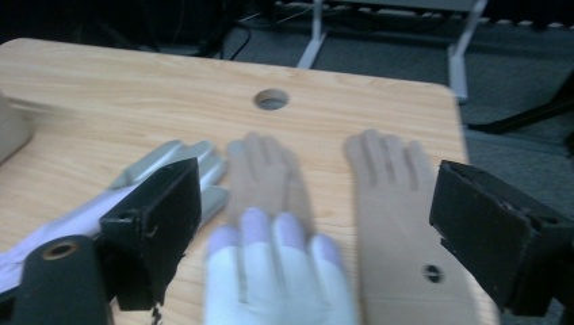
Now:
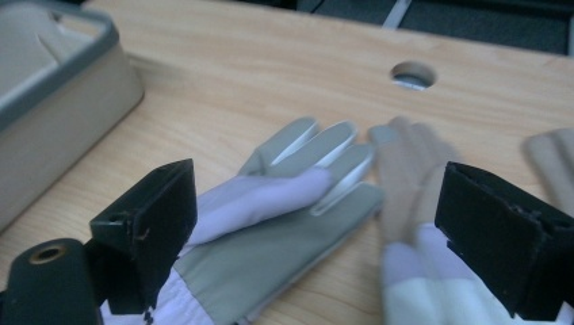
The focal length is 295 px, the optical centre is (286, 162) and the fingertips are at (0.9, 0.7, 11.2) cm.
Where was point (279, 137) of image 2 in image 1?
[147, 158]
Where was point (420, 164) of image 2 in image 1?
[258, 166]
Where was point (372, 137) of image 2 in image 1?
[228, 150]
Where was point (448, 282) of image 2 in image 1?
[248, 247]
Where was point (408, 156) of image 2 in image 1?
[250, 161]
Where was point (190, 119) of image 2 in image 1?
[75, 153]
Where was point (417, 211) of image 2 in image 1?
[250, 202]
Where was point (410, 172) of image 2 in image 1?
[252, 173]
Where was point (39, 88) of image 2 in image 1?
out of view
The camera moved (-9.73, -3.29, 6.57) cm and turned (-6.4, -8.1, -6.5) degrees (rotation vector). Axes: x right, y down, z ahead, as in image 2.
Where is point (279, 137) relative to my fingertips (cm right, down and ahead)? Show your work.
Match in image 1: (147, 158)
Lens distortion: small
Without the rotation = (147, 158) rotated by (6.4, 8.1, 6.5) degrees = (197, 113)
Parallax in x = 197 - 279 = -82 px
Pixels from centre = 197 - 286 = -89 px
Depth = (focal length * move right - pixels from centre * move ahead) / parallax = (295 * (-9.73) - (-89) * 6.57) / (-82) = (-2870.35 - (-584.73)) / (-82) = -2285.62 / (-82) = 27.9 cm
Right of the camera = (x - centre x) * depth / focal length = (279 - 286) * 27.9 / 295 = -0.7 cm
Down from the camera = (y - centre y) * depth / focal length = (137 - 162) * 27.9 / 295 = -2.4 cm
Offset = (right, down, depth) - fingertips = (-0.7, -2.4, 27.9) - (0.9, 0.7, 11.2) = (-1.6, -3.1, 16.7) cm
Would the fingertips close on that exact spot? no
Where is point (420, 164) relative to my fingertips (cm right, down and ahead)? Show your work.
Match in image 1: (258, 166)
Lens distortion: small
Without the rotation = (258, 166) rotated by (6.4, 8.1, 6.5) degrees = (301, 132)
Parallax in x = 301 - 420 = -119 px
Pixels from centre = 301 - 286 = 15 px
Depth = (focal length * move right - pixels from centre * move ahead) / parallax = (295 * (-9.73) - 15 * 6.57) / (-119) = (-2870.35 - 98.55) / (-119) = -2968.9 / (-119) = 24.9 cm
Right of the camera = (x - centre x) * depth / focal length = (420 - 286) * 24.9 / 295 = 11.3 cm
Down from the camera = (y - centre y) * depth / focal length = (164 - 162) * 24.9 / 295 = 0.2 cm
Offset = (right, down, depth) - fingertips = (11.3, 0.2, 24.9) - (0.9, 0.7, 11.2) = (10.4, -0.5, 13.7) cm
Would the fingertips close on that exact spot? no
